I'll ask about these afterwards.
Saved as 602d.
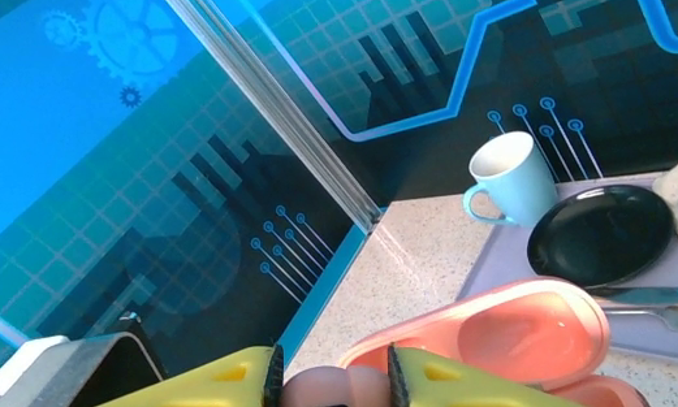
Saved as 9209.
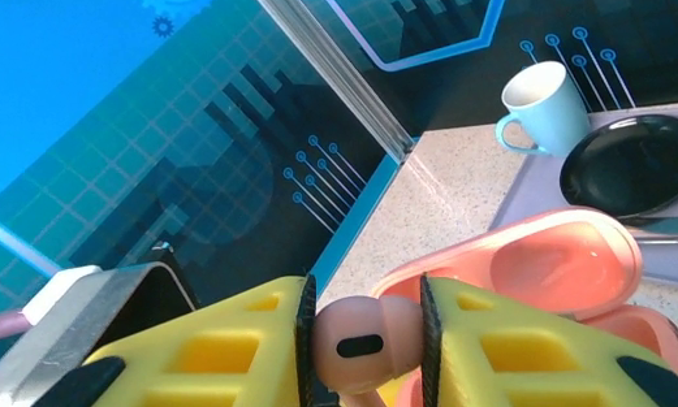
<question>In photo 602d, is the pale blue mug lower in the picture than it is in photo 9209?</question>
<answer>yes</answer>
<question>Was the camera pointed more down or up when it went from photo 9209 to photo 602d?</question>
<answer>up</answer>
